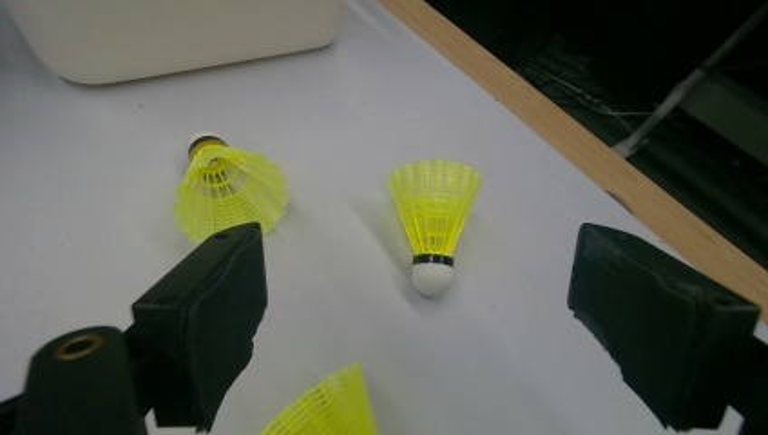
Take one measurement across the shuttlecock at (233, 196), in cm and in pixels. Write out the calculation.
Real span ≈ 6.1 cm
Endpoints: (182, 182), (283, 210)
Span in pixels = √((283 − 182)² + (210 − 182)²) = 105 px
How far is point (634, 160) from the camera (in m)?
1.523
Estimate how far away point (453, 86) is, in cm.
39.6
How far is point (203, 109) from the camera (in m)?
0.305
